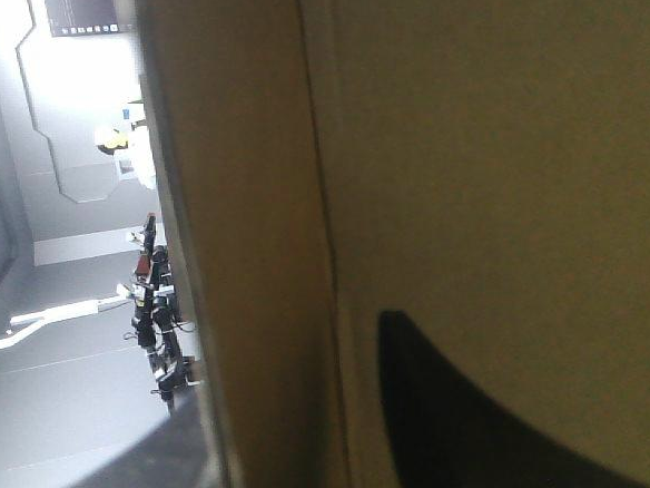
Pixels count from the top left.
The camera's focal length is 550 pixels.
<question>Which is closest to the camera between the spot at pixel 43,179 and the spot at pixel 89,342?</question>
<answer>spot at pixel 89,342</answer>
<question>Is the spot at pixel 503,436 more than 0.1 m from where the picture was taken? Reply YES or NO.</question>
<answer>NO</answer>
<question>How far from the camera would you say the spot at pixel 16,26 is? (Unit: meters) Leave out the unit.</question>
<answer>4.35</answer>
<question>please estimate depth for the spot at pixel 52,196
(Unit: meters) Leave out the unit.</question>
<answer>4.94</answer>
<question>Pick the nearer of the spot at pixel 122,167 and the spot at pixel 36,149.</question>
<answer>spot at pixel 122,167</answer>
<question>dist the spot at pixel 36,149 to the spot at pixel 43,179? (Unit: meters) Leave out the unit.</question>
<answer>0.28</answer>
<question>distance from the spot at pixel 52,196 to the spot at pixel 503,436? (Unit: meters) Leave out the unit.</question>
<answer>5.47</answer>
